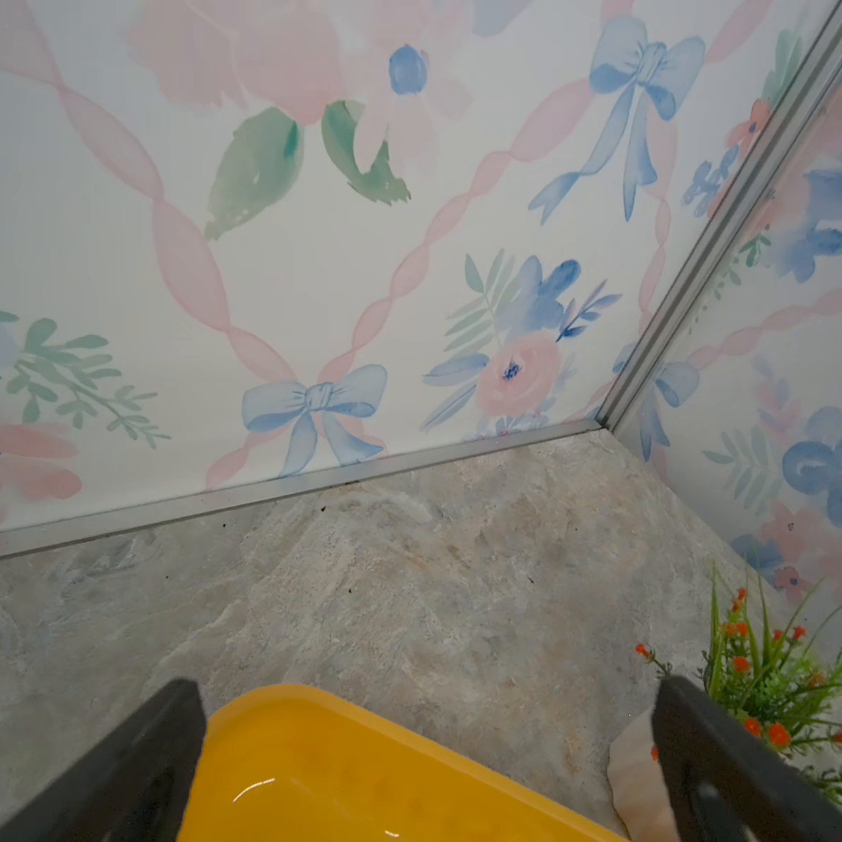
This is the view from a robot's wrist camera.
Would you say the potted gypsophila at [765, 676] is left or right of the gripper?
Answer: right
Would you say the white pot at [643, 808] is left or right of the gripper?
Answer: right
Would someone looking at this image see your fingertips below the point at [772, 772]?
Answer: no
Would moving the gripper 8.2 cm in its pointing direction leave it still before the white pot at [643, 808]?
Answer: yes
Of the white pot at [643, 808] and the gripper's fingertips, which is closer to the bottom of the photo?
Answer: the white pot at [643, 808]
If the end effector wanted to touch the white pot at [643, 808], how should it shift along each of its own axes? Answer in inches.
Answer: 6 in to the right, 11 in down, 4 in forward
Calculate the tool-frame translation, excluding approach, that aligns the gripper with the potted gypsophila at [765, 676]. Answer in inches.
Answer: 7 in to the right, 6 in down
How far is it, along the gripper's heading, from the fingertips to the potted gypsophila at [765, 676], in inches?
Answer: 5 in
